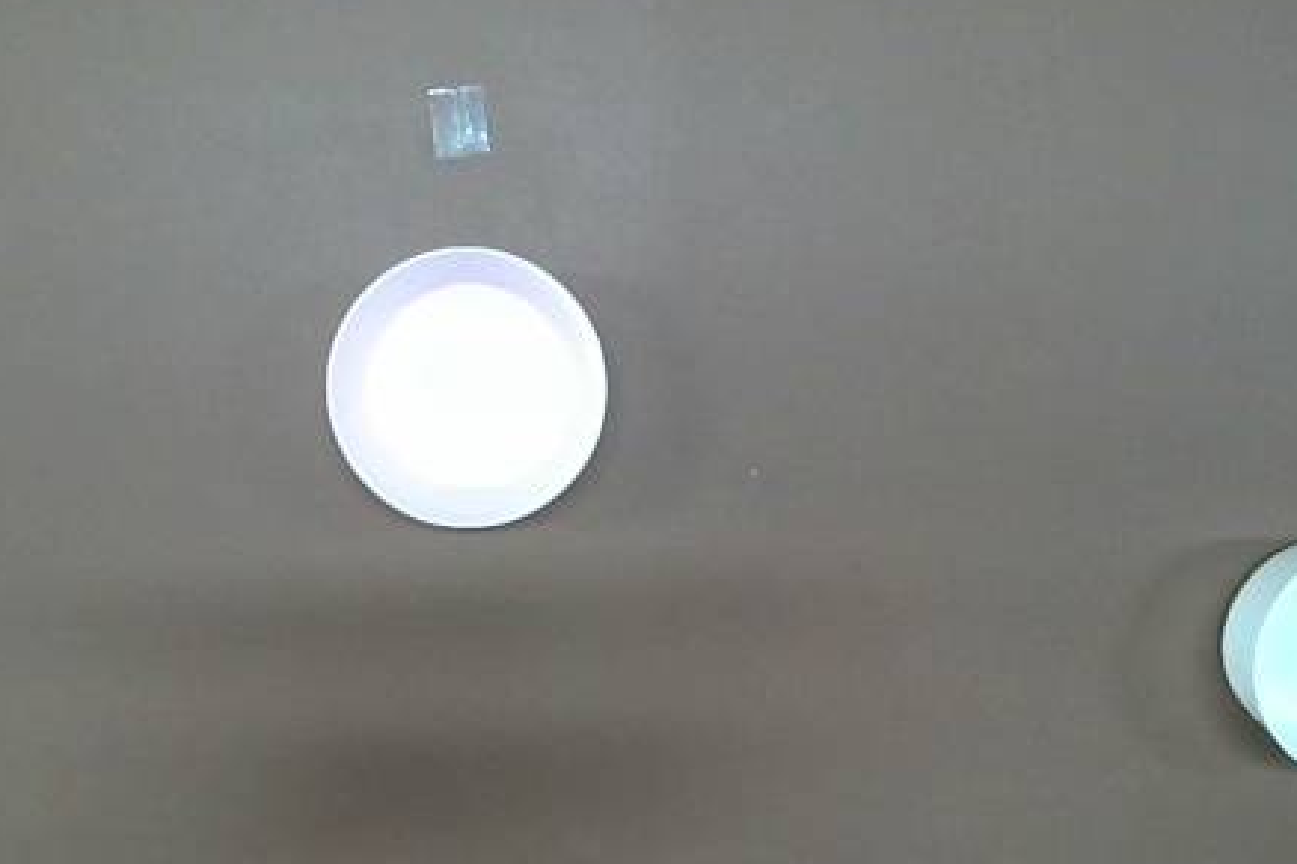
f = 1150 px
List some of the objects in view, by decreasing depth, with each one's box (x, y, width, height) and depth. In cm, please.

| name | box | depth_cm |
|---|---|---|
| white plate | [326, 246, 282, 282] | 53.3 |
| clear tape piece | [427, 86, 63, 74] | 51.4 |

